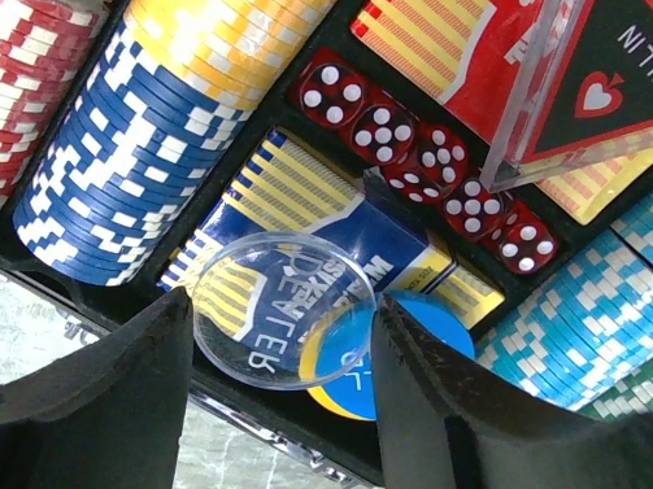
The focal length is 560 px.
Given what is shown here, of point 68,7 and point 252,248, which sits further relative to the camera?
point 252,248

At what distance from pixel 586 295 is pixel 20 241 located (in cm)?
16.8

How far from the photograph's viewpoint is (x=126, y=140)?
134 millimetres

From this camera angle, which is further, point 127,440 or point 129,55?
point 129,55

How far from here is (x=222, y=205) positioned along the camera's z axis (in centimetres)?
16.4

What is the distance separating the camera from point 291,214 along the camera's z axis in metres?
0.165

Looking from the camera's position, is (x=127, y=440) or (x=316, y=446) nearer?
(x=127, y=440)

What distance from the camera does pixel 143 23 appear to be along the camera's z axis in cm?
12.5

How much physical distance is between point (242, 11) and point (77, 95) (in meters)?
0.059

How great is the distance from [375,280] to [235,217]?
48mm

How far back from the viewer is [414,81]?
0.148 metres

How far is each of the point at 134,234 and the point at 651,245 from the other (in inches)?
5.65

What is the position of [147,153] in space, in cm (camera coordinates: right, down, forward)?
(-4.4, -2.2, 13.6)

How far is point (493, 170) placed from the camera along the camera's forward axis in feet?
0.495

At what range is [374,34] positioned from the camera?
0.141m

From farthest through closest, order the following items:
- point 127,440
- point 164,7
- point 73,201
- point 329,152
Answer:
point 329,152, point 73,201, point 164,7, point 127,440

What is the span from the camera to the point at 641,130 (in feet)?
0.472

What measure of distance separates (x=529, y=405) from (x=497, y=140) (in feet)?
0.296

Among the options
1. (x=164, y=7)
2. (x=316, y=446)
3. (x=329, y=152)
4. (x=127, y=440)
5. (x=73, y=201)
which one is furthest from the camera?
(x=316, y=446)

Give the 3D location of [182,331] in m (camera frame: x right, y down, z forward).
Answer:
(-0.034, 0.020, 0.130)

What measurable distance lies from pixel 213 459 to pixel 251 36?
203mm

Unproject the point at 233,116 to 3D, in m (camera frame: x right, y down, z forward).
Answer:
(-0.023, -0.032, 0.139)

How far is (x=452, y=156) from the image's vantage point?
0.524 feet
